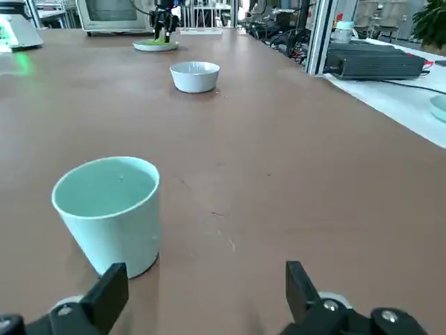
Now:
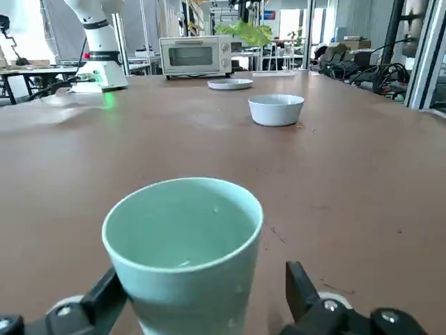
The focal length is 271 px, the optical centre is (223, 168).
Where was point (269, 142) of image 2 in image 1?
[188, 109]
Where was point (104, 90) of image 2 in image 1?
[14, 49]
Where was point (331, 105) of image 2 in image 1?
[248, 69]
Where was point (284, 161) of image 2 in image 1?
[199, 126]
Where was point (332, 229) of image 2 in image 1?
[225, 177]
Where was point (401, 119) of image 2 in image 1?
[300, 84]
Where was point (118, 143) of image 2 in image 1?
[45, 115]
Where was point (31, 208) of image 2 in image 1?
out of view
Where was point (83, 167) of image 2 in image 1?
[12, 141]
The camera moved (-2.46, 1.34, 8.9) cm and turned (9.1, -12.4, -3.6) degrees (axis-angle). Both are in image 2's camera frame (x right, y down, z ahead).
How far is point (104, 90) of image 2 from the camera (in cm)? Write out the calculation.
Same point in image 1: (14, 49)
Lens distortion: small
Without the rotation = (14, 49) rotated by (-9.1, 12.4, 3.6) degrees = (108, 99)
Disparity in y = 99 - 90 = 9 px, too small to triangulate
Depth by eye ≈ 108.9 cm
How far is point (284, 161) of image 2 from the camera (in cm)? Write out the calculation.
Same point in image 1: (199, 126)
Lens distortion: small
Without the rotation = (199, 126) rotated by (-9.1, 12.4, 3.6) degrees = (259, 170)
Disparity in x = 259 - 284 = -25 px
Pixels from centre = 259 - 223 = 36 px
Depth = (focal length * move right - pixels from centre * move ahead) / disparity = (271 * (-2.46) - 36 * 8.9) / (-25) = (-666.66 - 320.4) / (-25) = -987.06 / (-25) = 39.5 cm
